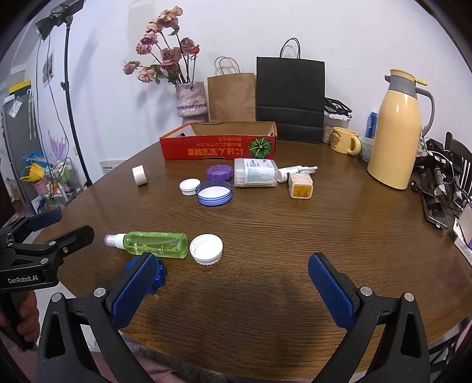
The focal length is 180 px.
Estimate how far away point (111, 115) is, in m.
0.847
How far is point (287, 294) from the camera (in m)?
0.165
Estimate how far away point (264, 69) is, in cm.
51.1
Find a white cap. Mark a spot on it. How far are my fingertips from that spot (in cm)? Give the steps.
Where the fingertips would meet: at (235, 249), depth ≈ 12.9 cm
White cap: at (206, 249), depth ≈ 20.6 cm
Ahead = object depth - fingertip depth = 20.6 - 12.9 = 7.7 cm
Right of the fingertips ≈ -3.4 cm
Down from the fingertips ≈ 2.2 cm
Total distance = √(ahead² + right² + down²) = √(7.7² + (-3.4)² + 2.2²) = 8.7 cm
